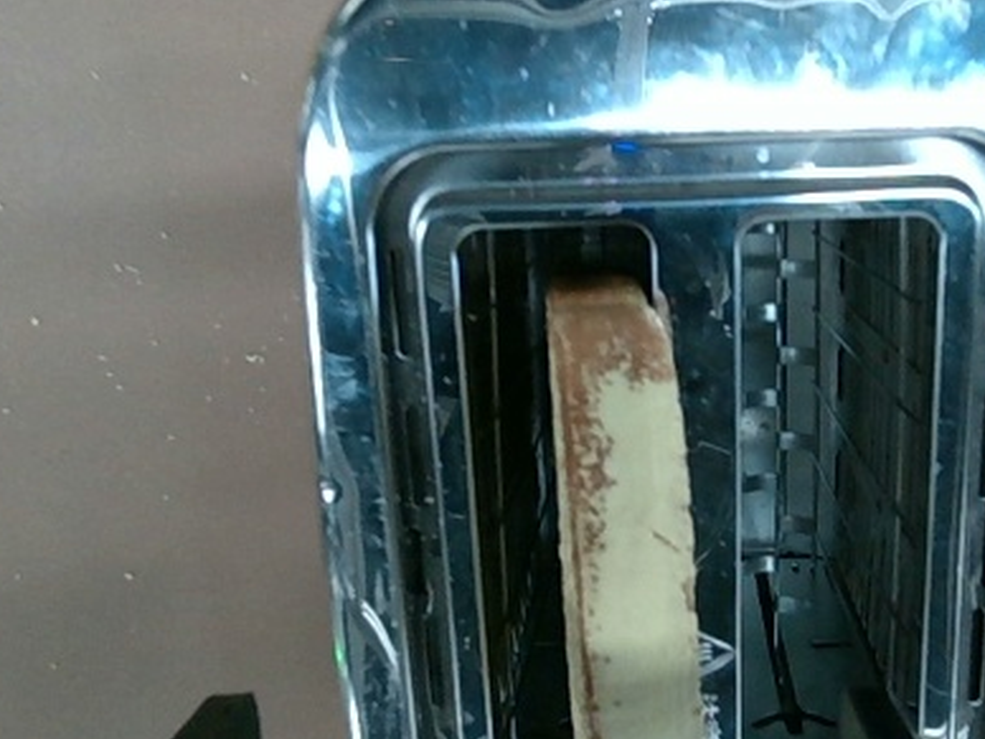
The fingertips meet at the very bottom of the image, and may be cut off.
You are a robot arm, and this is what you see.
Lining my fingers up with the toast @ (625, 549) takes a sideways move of 0.012m to the right.
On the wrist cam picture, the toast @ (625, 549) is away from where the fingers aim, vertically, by 0.032m up.
